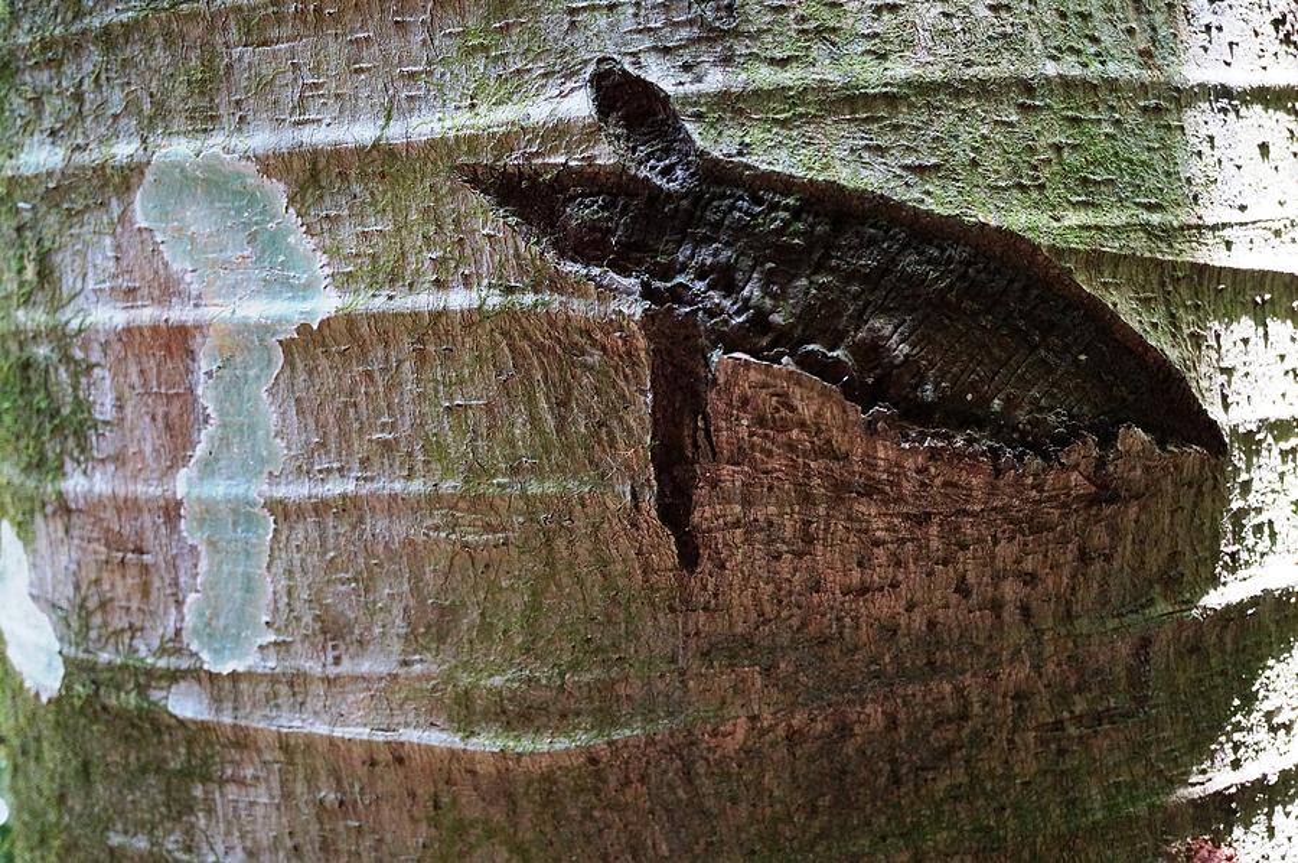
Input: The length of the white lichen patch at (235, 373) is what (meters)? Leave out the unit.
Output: 0.119
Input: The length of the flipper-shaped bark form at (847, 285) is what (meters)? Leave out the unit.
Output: 0.173
